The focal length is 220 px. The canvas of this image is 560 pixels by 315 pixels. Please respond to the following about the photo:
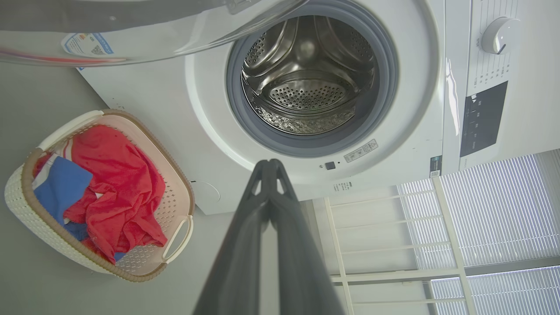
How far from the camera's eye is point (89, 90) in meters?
0.49

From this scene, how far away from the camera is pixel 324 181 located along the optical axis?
0.57 m

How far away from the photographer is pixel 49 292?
1.161ft

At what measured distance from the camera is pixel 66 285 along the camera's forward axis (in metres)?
0.38

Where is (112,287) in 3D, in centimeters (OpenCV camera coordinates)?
(-36.2, 29.7, 44.9)

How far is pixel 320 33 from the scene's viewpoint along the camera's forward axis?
69.8 cm

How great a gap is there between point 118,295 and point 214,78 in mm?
522

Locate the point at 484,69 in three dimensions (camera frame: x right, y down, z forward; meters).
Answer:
(0.379, -0.151, 0.376)

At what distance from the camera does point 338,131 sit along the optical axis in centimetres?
52.0

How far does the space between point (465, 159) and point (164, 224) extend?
731 millimetres

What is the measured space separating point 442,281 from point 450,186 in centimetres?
64.1

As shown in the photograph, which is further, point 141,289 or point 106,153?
point 141,289

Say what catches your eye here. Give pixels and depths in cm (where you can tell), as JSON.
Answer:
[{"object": "white woven laundry basket", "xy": [13, 192]}, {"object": "white washing machine", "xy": [174, 101], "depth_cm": 47.2}]

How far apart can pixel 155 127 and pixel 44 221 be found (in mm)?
291

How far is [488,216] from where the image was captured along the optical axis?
130.3 centimetres

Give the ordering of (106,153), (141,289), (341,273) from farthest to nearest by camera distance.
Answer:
(341,273) > (141,289) > (106,153)

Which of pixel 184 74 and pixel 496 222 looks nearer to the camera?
pixel 184 74

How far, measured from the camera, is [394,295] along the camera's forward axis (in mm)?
1494
